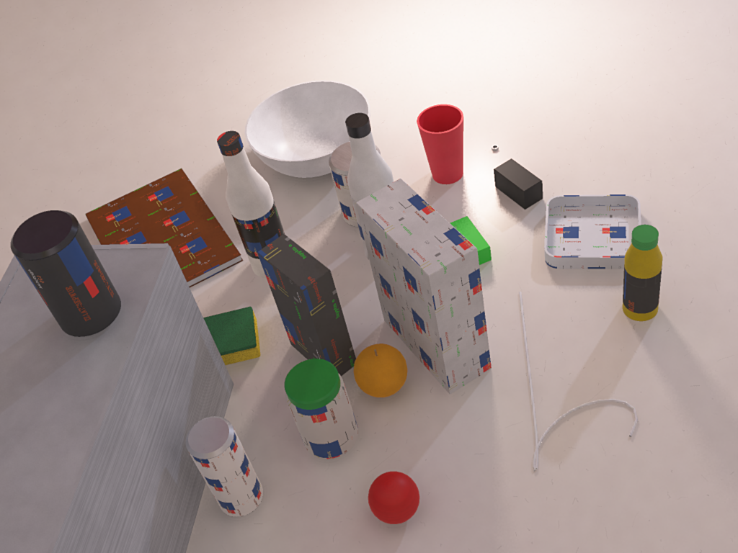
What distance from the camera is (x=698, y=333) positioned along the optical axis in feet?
3.728

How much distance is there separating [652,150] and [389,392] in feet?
1.861

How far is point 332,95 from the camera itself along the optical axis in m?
1.505

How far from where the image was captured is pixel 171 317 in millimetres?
1020

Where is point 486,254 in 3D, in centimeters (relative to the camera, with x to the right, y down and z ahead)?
(16.0, -3.0, 126.4)

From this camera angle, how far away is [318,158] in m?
1.370

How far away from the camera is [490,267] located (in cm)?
126.7

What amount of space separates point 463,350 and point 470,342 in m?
0.013

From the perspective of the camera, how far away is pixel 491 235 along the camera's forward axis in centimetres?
130.7

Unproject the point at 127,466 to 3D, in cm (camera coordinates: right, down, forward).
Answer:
(-23.8, 18.7, 91.7)

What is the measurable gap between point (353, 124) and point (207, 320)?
0.330 metres

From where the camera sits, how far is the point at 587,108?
146.0cm

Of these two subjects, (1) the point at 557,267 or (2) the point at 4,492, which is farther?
(1) the point at 557,267

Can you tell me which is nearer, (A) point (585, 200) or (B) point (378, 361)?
(B) point (378, 361)

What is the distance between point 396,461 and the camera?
1.086 meters

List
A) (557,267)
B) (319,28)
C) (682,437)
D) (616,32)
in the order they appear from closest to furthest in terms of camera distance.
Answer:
(682,437)
(557,267)
(616,32)
(319,28)

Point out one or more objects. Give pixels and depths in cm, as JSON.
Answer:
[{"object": "can", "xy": [66, 272], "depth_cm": 88.1}, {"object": "tray", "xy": [589, 230], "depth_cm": 127.8}]

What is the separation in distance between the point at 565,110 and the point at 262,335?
1.980ft
